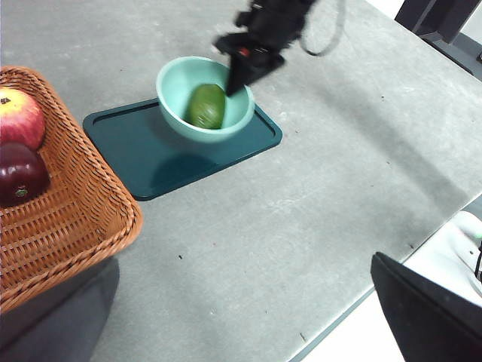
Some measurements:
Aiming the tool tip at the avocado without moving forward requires five centimetres to the left and one centimetre up.
